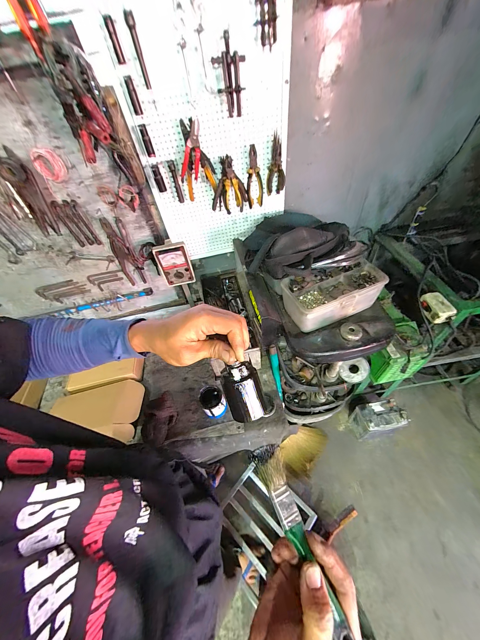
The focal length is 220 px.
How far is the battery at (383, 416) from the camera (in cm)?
115.8
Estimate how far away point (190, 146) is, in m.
0.693
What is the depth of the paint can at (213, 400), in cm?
79.3
